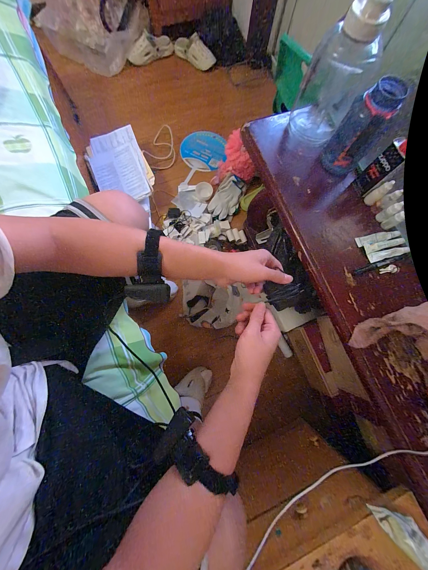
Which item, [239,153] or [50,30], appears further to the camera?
[50,30]

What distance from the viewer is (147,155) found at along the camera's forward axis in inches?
40.57

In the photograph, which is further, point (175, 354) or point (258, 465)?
point (175, 354)

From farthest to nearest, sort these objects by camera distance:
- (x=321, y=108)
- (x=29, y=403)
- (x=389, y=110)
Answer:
(x=321, y=108)
(x=389, y=110)
(x=29, y=403)

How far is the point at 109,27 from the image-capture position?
1.193 metres

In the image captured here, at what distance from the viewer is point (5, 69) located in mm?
615

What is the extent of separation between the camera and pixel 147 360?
21.30 inches

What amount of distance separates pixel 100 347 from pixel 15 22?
1136 mm

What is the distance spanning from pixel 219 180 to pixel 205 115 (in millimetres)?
583

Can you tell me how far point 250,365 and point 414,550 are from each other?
446 millimetres

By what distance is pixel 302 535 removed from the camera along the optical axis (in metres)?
0.404

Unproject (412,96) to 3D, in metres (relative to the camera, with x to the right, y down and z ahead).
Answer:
(0.344, -0.328, 0.354)

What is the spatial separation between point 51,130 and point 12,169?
0.190m

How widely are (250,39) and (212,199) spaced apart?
940 millimetres

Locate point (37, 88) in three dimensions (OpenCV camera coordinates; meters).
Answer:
(-0.546, -0.607, 0.631)

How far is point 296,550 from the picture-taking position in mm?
383

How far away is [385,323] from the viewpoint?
0.396 metres

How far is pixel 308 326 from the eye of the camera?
67.6 cm

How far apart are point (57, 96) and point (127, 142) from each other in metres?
0.486

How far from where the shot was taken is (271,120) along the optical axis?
0.554 meters

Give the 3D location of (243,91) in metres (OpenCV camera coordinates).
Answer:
(0.177, -1.162, 1.224)

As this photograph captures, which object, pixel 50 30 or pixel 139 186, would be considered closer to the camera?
pixel 139 186

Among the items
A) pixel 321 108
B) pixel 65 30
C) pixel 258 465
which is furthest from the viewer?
pixel 65 30
